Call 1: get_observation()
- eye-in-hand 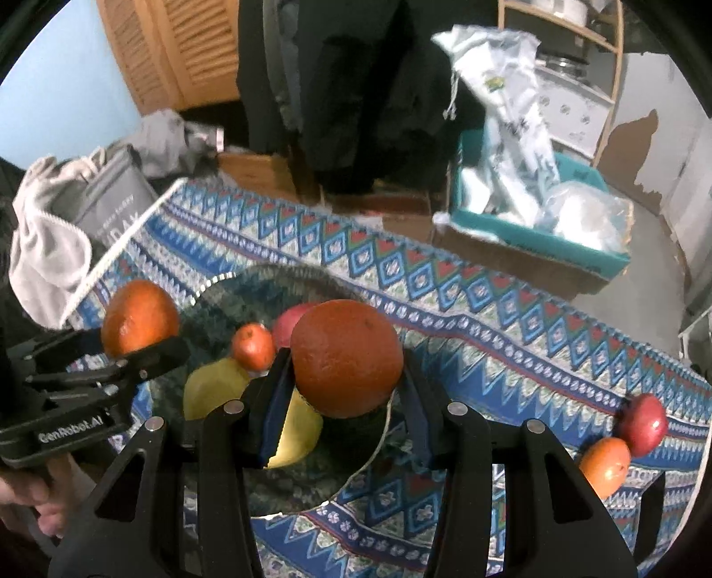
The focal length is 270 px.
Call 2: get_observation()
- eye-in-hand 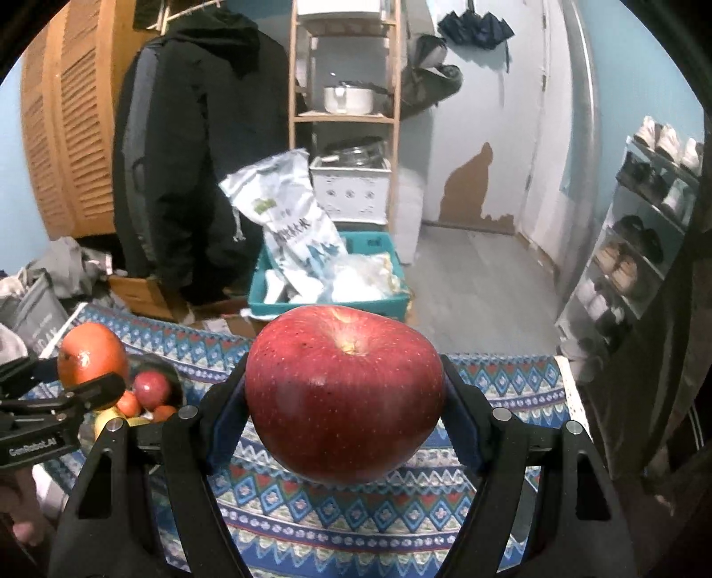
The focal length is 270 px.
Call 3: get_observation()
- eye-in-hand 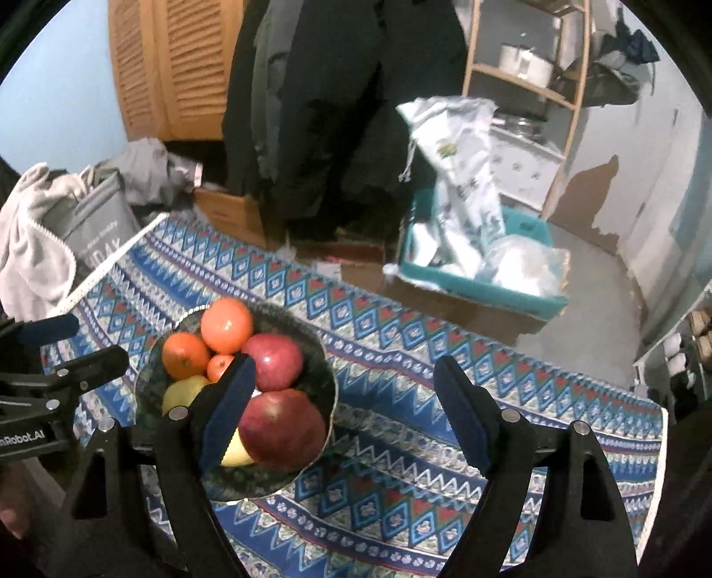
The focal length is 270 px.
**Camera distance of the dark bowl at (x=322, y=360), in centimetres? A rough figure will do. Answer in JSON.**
{"answer_cm": 28}

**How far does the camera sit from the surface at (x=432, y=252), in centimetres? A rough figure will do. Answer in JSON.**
{"answer_cm": 52}

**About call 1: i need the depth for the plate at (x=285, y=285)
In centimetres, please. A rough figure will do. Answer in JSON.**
{"answer_cm": 29}

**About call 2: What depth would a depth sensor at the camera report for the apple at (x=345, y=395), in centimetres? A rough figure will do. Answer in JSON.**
{"answer_cm": 7}

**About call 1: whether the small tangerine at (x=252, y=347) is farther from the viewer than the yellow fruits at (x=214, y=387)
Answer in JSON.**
{"answer": true}

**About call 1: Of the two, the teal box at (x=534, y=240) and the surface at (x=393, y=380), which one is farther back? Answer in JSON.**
{"answer": "teal box at (x=534, y=240)"}

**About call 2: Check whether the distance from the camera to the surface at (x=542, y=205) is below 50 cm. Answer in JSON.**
{"answer": false}

